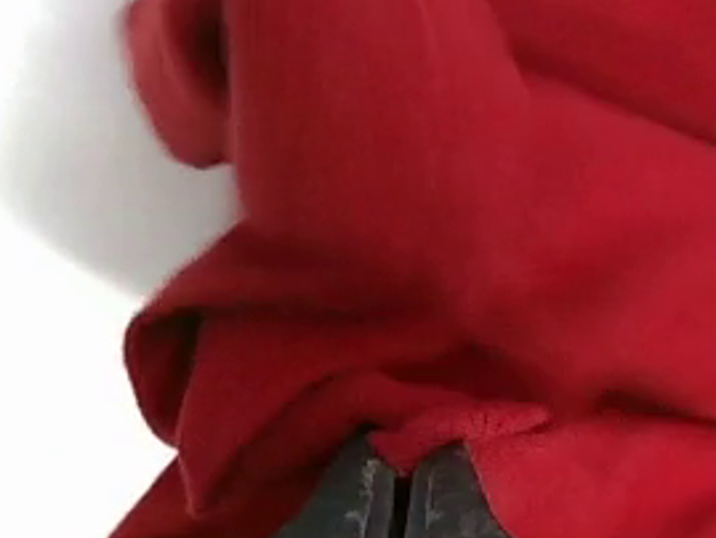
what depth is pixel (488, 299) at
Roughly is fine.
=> 18 centimeters
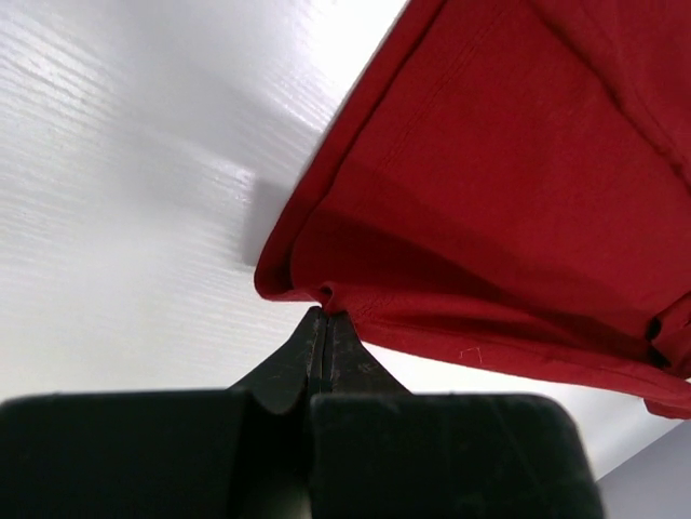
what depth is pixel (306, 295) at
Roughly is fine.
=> 20 centimeters
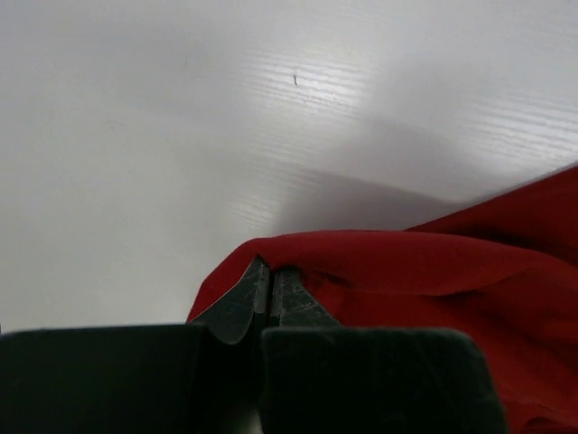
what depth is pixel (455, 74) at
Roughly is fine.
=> 22 centimeters
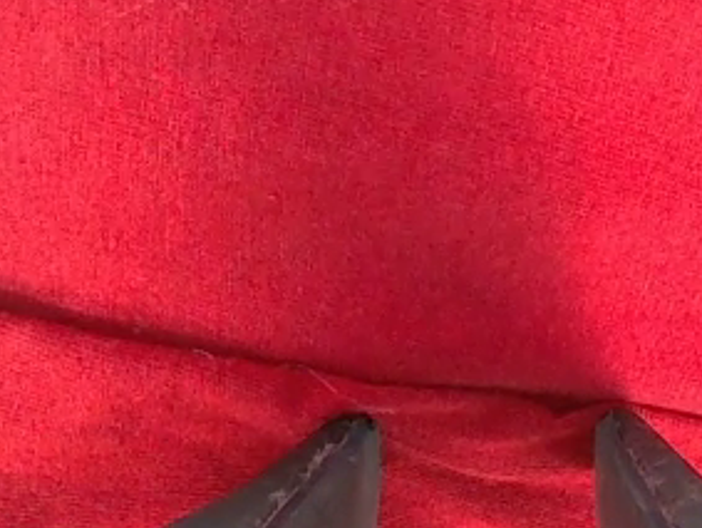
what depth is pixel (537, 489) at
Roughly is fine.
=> 15 centimeters
